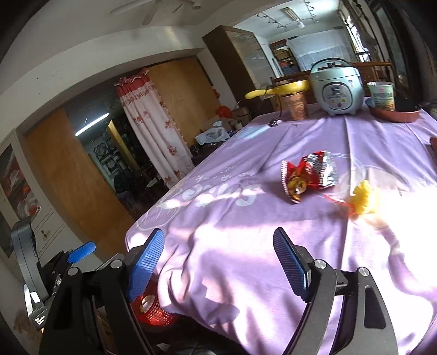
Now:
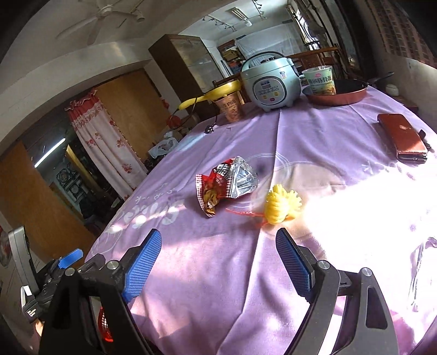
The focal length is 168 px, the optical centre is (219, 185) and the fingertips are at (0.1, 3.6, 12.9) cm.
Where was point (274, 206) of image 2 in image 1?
[366, 197]
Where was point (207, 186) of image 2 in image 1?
[294, 173]
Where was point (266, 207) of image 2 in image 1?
[358, 198]
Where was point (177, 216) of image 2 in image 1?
[255, 199]
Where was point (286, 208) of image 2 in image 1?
[373, 201]
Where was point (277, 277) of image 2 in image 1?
[366, 261]
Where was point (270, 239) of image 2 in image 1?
[356, 228]
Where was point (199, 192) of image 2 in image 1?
[284, 178]
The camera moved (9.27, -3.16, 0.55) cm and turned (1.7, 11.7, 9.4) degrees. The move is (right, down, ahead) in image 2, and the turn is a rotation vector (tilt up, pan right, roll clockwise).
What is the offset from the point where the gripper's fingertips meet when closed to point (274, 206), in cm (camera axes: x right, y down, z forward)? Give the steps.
Same point in image 1: (366, 197)
Lens distortion: too large to triangulate
Depth: about 18.5 cm
Right of the camera: about 6.3 cm
Down from the camera: about 2.4 cm
Offset = (right, down, depth) - fingertips = (6.3, 2.4, 18.5) - (0.1, 3.6, 12.9) = (6.2, -1.2, 5.6) cm
Between the fingers? no
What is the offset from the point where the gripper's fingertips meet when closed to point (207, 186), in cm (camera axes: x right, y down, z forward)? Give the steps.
Same point in image 1: (294, 173)
Lens distortion: too large to triangulate
Depth: about 29.5 cm
Right of the camera = (x - centre x) * depth / focal length = (207 - 219) * 29.5 / 168 = -2.1 cm
Down from the camera = (y - centre y) * depth / focal length = (186 - 185) * 29.5 / 168 = 0.2 cm
Offset = (right, down, depth) - fingertips = (-2.1, 0.2, 29.5) - (0.1, 3.6, 12.9) = (-2.2, -3.4, 16.6) cm
Between the fingers? no
